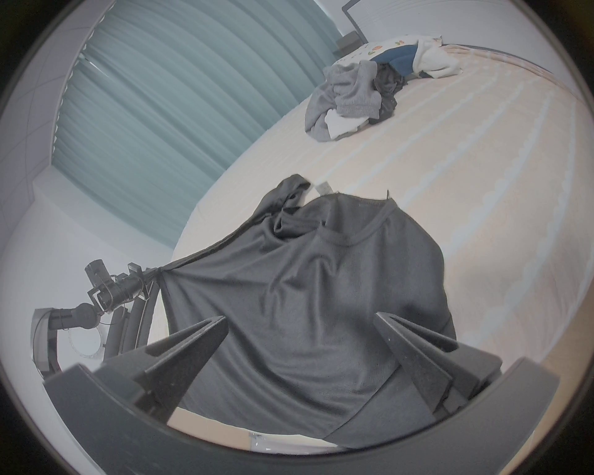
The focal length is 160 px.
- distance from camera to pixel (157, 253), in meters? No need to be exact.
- ~1.94 m
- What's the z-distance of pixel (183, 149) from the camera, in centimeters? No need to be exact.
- ~126 cm
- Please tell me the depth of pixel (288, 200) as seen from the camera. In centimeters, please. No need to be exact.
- ~29 cm
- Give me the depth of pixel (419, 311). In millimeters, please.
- ~108 mm
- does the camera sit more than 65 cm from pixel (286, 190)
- No
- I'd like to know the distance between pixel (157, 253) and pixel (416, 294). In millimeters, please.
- ~2864 mm
